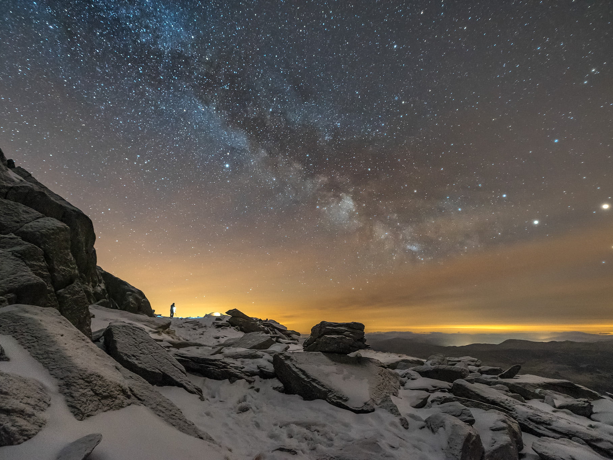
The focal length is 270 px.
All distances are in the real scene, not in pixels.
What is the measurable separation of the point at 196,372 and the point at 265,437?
426 centimetres

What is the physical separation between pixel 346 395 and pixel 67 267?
387 inches

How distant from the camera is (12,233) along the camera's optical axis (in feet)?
27.8

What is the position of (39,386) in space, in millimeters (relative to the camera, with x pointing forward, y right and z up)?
(4225, -4055, -2390)

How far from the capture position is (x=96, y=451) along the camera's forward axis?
3.73m

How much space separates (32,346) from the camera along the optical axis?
501 centimetres

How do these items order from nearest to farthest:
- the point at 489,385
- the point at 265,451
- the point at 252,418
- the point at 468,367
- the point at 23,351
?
the point at 23,351, the point at 265,451, the point at 252,418, the point at 489,385, the point at 468,367

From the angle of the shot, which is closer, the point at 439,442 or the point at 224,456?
the point at 224,456

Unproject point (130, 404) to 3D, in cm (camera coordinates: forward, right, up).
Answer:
(515, -328, -327)

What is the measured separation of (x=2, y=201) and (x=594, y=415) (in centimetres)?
2326

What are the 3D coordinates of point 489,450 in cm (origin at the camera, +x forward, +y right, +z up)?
(683, 474, -567)

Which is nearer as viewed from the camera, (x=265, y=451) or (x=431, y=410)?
(x=265, y=451)

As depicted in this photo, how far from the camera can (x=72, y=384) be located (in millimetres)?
4555

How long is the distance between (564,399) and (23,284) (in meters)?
19.9

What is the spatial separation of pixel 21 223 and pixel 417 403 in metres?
14.4

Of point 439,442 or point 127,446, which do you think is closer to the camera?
point 127,446

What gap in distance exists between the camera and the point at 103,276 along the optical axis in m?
21.6

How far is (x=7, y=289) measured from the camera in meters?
6.67

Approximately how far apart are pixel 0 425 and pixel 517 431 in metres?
11.3

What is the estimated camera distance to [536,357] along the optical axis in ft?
181

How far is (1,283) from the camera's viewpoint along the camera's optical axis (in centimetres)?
676

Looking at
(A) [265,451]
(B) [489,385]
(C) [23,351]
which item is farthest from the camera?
(B) [489,385]

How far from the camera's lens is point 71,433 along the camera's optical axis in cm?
385
